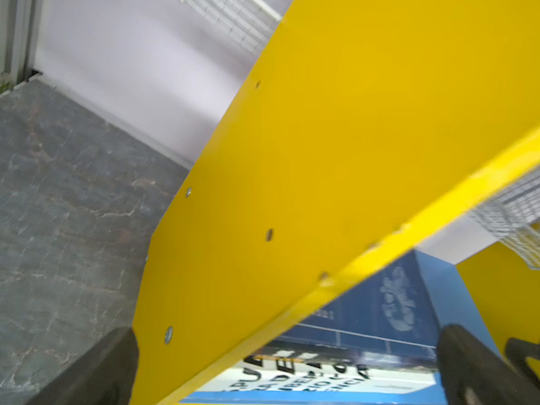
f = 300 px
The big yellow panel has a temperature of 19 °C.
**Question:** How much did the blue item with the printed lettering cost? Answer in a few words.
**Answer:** Can't tell from the photo.

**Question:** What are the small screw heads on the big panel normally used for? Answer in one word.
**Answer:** Fastening

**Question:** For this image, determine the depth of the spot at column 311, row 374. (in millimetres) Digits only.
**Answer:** 226

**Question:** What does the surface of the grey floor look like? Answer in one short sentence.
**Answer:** It has a stone-like pattern with thin, irregular veins.

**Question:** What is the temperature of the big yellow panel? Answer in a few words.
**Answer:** 19 °C

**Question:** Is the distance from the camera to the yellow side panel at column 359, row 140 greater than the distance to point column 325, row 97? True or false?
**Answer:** false

